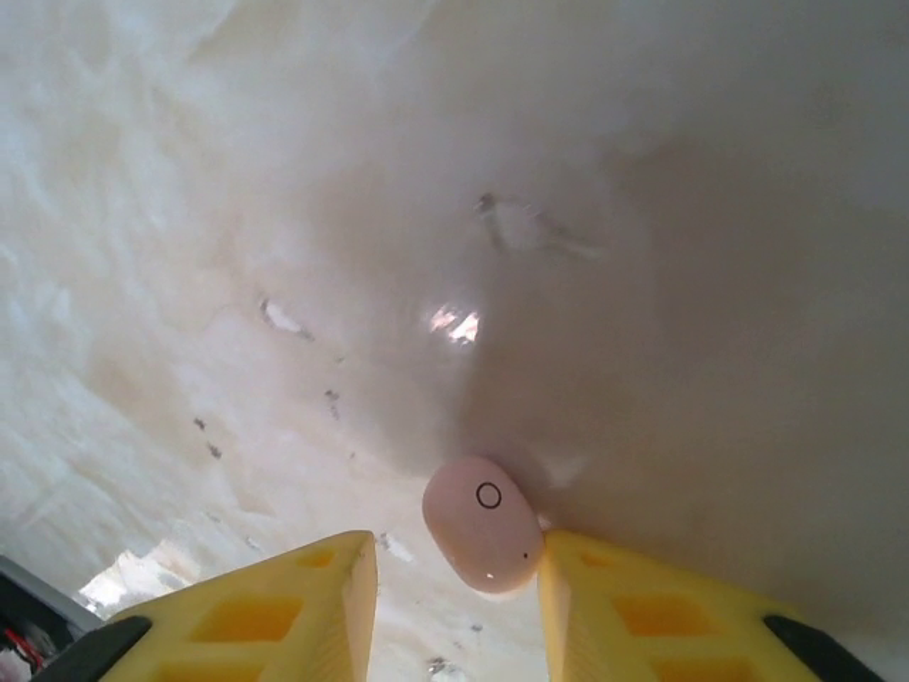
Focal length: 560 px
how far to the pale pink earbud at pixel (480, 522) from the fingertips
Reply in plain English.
The pale pink earbud at pixel (480, 522) lies roughly 11 mm from the fingertips.
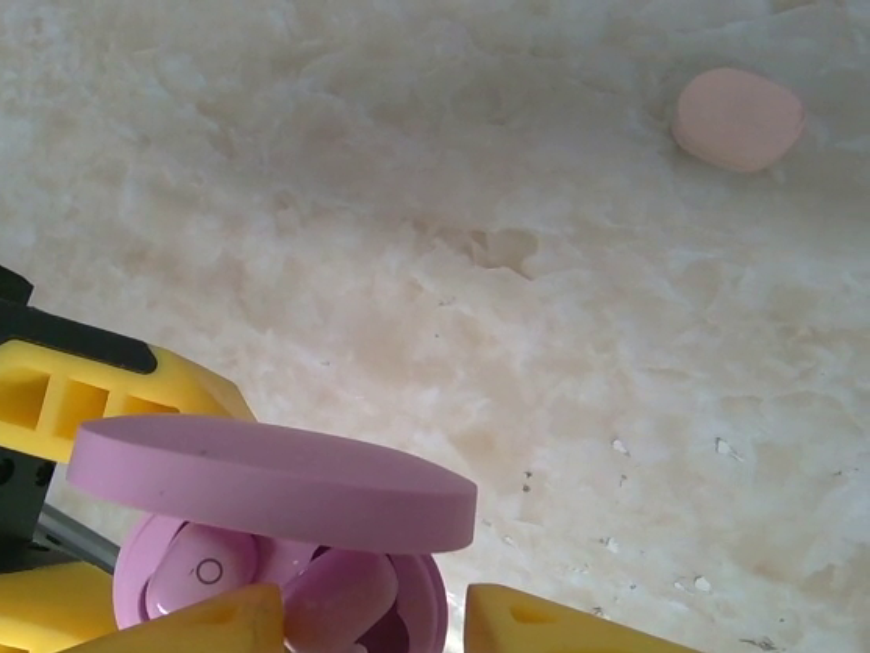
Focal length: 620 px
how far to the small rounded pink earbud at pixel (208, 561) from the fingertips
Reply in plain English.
The small rounded pink earbud at pixel (208, 561) lies roughly 30 mm from the fingertips.
